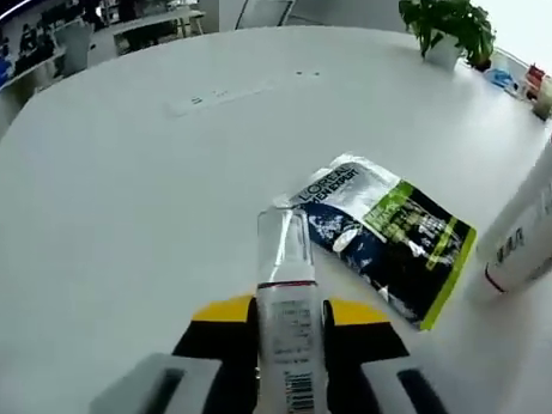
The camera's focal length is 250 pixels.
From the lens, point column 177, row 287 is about 15.7 cm away.
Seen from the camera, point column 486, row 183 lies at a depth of 23.2 cm.
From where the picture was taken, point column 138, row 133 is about 28.0 cm away.
